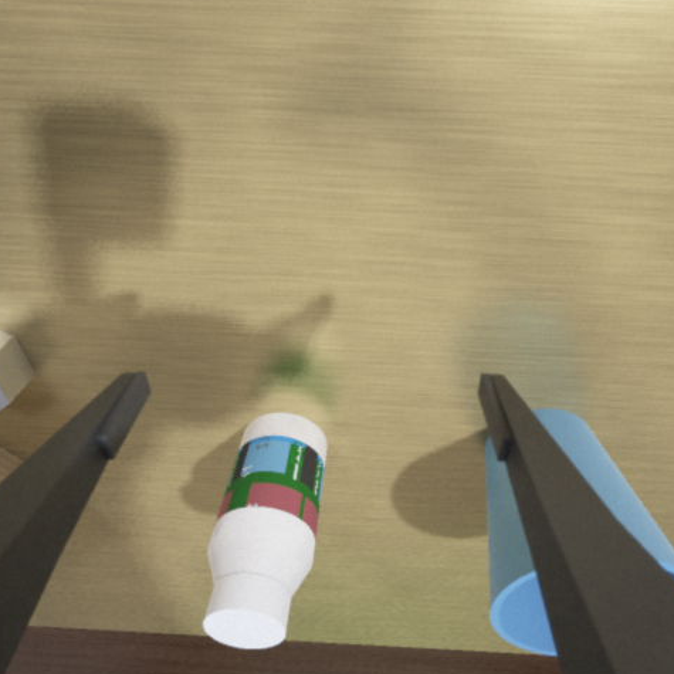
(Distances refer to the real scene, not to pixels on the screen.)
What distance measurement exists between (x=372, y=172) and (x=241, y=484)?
0.137 metres

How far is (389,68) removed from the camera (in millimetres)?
156

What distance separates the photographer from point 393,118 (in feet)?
0.539

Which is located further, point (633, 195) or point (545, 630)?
point (545, 630)

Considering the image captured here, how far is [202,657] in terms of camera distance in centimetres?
189.1

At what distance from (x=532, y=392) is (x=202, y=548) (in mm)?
226

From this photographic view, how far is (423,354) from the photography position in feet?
0.716

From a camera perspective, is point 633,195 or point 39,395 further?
point 39,395

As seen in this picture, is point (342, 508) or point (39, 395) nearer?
point (39, 395)

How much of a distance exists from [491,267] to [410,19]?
0.089 m

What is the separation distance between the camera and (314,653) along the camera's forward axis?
1812 mm

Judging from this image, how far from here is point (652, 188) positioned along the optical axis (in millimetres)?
169

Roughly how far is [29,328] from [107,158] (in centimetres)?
9.3

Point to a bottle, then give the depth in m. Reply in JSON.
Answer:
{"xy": [266, 529], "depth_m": 0.193}

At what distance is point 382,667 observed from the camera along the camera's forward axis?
1.845 meters

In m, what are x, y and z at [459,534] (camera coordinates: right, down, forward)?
(0.073, 0.117, 0.292)

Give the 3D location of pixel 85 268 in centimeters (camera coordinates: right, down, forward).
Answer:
(-10.1, -2.7, 20.7)

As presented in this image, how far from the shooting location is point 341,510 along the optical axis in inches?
11.27
